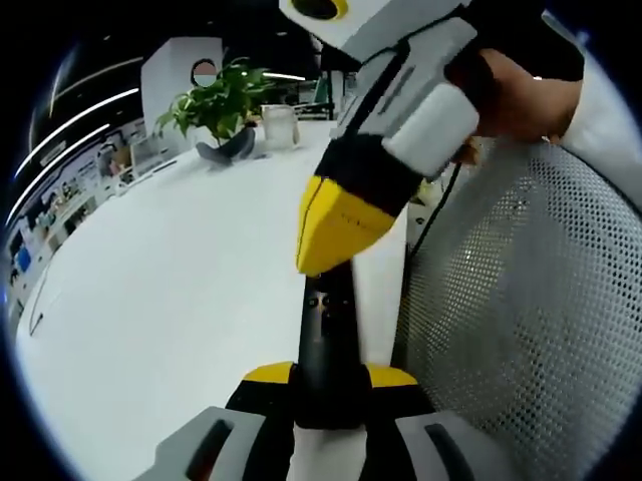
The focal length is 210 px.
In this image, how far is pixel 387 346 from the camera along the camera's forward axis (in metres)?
0.134

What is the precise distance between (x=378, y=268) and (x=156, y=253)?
0.285 metres

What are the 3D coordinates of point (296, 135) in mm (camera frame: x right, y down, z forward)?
(-104, -356, 541)

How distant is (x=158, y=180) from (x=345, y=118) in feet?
2.382

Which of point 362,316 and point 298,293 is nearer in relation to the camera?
point 362,316

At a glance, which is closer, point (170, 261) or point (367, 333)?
point (367, 333)

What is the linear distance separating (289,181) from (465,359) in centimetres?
36.1

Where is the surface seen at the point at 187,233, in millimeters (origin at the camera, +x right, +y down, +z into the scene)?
(-205, -33, 248)

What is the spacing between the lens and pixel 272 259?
0.685 feet

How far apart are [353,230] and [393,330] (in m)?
0.098

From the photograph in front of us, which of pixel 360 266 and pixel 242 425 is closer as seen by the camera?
pixel 242 425

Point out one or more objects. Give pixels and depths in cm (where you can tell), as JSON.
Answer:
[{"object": "white table", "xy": [171, 301], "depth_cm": 16.4}, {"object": "remote control", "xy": [323, 346], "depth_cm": 11.3}, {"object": "potted plant", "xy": [226, 105], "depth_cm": 42.0}, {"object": "clear jug", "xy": [281, 128]}]

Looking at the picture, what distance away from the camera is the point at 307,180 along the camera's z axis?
1.179 ft

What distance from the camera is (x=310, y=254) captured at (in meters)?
0.089

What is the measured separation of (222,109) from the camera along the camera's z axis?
42.5cm

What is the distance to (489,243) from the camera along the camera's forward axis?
0.367 ft

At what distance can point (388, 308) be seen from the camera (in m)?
0.158

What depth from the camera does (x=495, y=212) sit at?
11.1cm
